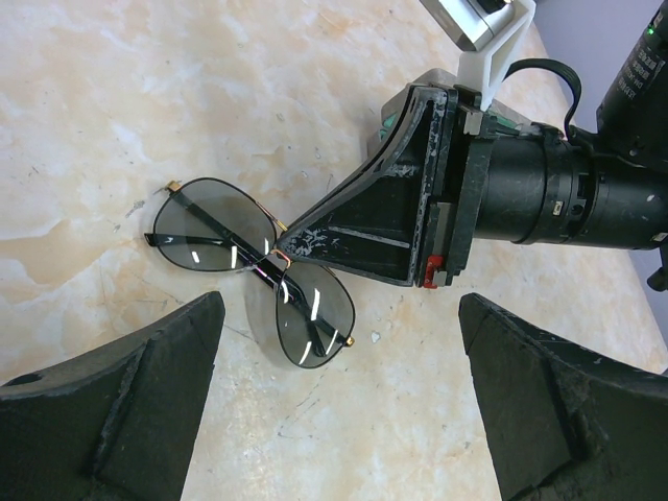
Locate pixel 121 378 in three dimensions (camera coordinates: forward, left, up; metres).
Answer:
(0.082, 0.044, -0.026)

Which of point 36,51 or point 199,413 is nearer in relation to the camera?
point 199,413

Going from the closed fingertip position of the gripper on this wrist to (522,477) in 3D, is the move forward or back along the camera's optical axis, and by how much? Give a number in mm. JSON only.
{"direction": "back", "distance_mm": 51}

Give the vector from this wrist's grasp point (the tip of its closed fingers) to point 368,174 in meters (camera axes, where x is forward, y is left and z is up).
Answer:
(0.051, -0.014, 0.057)

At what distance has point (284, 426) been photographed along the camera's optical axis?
23.3cm

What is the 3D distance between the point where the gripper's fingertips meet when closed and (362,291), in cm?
15.2

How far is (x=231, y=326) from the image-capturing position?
0.765ft

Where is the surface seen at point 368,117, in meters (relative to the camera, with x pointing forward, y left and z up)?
(0.368, -0.027, 0.121)

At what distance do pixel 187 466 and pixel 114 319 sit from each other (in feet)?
0.360

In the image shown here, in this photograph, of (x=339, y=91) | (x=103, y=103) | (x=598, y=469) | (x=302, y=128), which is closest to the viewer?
(x=598, y=469)

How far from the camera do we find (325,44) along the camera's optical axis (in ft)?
1.193

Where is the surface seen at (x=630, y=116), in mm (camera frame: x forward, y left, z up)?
(172, -124, 57)

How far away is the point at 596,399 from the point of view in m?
0.069

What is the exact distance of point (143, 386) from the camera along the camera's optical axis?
0.091 m

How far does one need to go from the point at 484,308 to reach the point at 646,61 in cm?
12.5

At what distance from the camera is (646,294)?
0.661 m

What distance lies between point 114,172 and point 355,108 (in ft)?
0.701

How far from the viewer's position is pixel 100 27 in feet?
0.793

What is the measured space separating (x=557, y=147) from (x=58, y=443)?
0.215 m

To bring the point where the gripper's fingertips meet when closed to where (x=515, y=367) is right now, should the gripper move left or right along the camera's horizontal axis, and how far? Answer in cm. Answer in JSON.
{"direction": "right", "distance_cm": 4.3}

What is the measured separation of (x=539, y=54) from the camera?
2.354 feet

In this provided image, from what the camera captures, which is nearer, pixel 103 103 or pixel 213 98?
pixel 103 103

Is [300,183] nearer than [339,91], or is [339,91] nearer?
[300,183]

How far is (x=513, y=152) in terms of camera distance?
0.193m

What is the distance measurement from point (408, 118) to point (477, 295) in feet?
0.296

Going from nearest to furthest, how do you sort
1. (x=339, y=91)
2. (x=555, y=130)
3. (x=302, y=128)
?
1. (x=555, y=130)
2. (x=302, y=128)
3. (x=339, y=91)

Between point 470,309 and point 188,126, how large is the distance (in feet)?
0.684
